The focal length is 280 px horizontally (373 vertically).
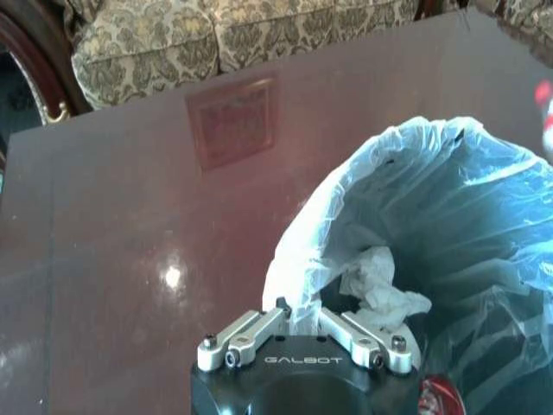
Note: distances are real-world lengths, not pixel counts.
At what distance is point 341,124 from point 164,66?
74.3 centimetres

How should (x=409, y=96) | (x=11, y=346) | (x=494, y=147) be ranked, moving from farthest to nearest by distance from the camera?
1. (x=409, y=96)
2. (x=11, y=346)
3. (x=494, y=147)

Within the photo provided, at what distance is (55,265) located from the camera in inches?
19.66

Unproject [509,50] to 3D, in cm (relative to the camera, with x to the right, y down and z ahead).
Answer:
(78.0, -40.5, 95.1)

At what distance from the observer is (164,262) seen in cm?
50.5

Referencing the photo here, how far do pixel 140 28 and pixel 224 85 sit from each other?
48.5cm

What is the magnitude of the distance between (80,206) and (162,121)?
0.246 meters

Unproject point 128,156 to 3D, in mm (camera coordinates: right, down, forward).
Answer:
(-353, -93, 651)

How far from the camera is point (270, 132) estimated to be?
70.1 centimetres

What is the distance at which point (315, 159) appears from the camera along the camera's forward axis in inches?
25.68

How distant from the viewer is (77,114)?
108.1 cm

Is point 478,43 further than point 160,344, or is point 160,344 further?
point 478,43

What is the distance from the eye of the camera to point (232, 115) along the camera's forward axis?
2.414ft

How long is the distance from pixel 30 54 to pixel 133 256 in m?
0.849

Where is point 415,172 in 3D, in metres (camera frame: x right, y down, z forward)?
(0.121, -0.025, 0.251)

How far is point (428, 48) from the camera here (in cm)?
95.2

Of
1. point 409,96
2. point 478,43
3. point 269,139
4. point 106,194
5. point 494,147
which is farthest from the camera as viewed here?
point 478,43

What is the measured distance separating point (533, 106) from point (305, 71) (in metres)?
0.644

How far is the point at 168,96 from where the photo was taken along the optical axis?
0.769 meters

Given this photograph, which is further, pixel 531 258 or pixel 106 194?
pixel 106 194

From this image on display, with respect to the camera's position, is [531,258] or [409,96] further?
[409,96]

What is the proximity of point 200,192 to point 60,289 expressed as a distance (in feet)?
0.887

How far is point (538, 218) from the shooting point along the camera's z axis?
0.224 metres
